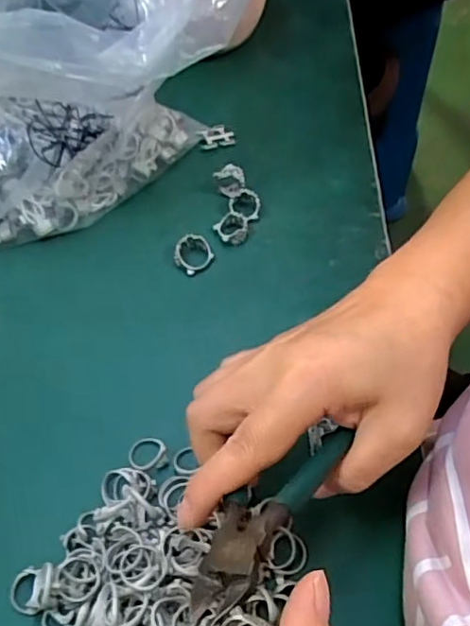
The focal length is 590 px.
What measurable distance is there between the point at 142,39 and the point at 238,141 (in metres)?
0.15

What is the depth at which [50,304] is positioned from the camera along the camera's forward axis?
400mm

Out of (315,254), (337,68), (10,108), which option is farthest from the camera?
(337,68)

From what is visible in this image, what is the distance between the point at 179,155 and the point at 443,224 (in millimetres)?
247

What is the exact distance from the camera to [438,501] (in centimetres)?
26.8

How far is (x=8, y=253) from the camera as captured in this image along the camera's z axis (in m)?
0.42

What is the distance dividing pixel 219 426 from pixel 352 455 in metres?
0.06

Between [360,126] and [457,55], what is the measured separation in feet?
4.05

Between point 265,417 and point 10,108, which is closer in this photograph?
point 265,417

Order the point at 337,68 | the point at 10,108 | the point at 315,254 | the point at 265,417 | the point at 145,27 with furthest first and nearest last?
the point at 337,68, the point at 315,254, the point at 10,108, the point at 145,27, the point at 265,417

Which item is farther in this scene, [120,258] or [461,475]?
[120,258]

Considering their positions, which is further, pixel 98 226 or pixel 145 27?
pixel 98 226

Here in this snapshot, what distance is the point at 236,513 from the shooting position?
0.22 metres

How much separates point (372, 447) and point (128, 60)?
25.7 cm

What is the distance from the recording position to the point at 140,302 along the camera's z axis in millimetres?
407

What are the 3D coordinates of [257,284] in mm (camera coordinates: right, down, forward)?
(15, -18, 419)

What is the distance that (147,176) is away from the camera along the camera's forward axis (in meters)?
0.46

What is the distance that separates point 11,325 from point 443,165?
1.30 m

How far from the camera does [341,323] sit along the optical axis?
25.8cm

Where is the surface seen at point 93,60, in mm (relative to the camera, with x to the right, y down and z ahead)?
(-81, -140, 352)

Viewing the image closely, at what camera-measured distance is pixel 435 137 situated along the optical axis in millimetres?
1451

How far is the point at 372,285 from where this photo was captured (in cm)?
27.9

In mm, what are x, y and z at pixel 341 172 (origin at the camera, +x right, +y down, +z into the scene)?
(82, -106, 478)
